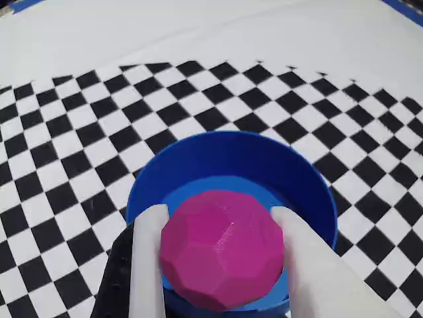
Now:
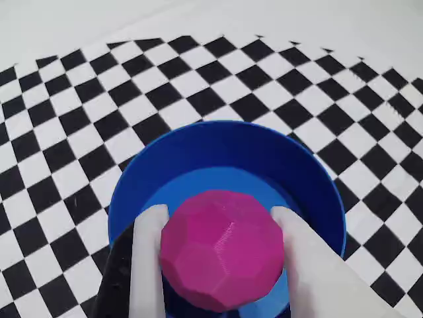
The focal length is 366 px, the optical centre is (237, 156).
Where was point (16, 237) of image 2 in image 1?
[34, 235]
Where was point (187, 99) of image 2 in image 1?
[194, 117]
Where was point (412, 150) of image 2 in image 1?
[400, 161]
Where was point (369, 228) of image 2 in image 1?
[360, 229]
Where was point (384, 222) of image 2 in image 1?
[375, 224]
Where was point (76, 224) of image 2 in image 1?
[92, 224]
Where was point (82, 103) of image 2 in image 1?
[98, 119]
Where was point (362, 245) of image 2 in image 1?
[355, 244]
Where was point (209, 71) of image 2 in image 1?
[214, 93]
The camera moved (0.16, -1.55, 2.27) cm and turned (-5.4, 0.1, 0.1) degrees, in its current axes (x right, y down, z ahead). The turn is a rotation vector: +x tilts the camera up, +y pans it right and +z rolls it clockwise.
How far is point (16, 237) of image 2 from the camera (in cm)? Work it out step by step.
Same point in image 1: (34, 235)
Lens distortion: too large to triangulate
Estimated depth ≈ 16.9 cm
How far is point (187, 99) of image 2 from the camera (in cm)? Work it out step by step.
Same point in image 1: (194, 117)
Lens distortion: small
Corrected for the turn = (194, 117) rotated by (5.4, -0.1, -0.1) degrees = (193, 82)
Disparity in y = 82 - 99 = -17 px
Pixels from centre = 82 - 156 = -74 px
Depth = (focal length · move down - pixels from centre · move ahead) / disparity = (366 · (-1.55) - (-74) · 2.27) / (-17) = (-567.3 - (-167.98)) / (-17) = -399.32 / (-17) = 23.5 cm
